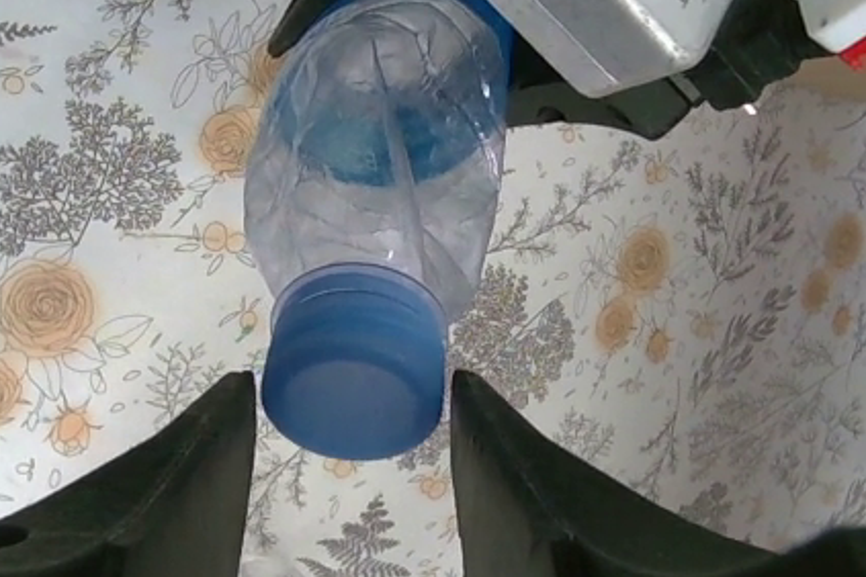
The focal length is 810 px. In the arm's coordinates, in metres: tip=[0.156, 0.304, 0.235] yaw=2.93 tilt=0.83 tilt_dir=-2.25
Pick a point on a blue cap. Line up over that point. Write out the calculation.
Blue cap: pixel (355, 354)
Going straight down, the gripper lands at: (351, 390)
Error right in the image ≈ -0.006 m
Error up in the image ≈ 0.011 m
Image right, in the arm's axes = (cos(yaw), sin(yaw)) = (cos(2.93), sin(2.93)) = (-0.978, 0.210)
Image up, in the arm's axes = (-sin(yaw), cos(yaw)) = (-0.210, -0.978)
Move = error right * image right + error up * image up = -0.006 * (-0.978, 0.210) + 0.011 * (-0.210, -0.978) = (0.004, -0.012) m
Goal = tip + move = (0.156, 0.304) + (0.004, -0.012) = (0.160, 0.292) m
Distance to move = sqrt(0.004^2 + (-0.012)^2) = 0.013 m
Lined up before the move (within 0.02 m)? 0.013 < 0.02, so yes
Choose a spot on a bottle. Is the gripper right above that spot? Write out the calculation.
Bottle: pixel (373, 174)
Going straight down, the gripper lands at: (351, 390)
Error right in the image ≈ 0.017 m
Error up in the image ≈ 0.038 m
Image right, in the arm's axes = (cos(yaw), sin(yaw)) = (cos(2.93), sin(2.93)) = (-0.978, 0.210)
Image up, in the arm's axes = (-sin(yaw), cos(yaw)) = (-0.210, -0.978)
Move = error right * image right + error up * image up = 0.017 * (-0.978, 0.210) + 0.038 * (-0.210, -0.978) = (-0.025, -0.034) m
Goal = tip + move = (0.156, 0.304) + (-0.025, -0.034) = (0.131, 0.270) m
Distance to move = sqrt((-0.025)^2 + (-0.034)^2) = 0.042 m
Lined up (within 0.02 m)? 0.042 >= 0.02, so no
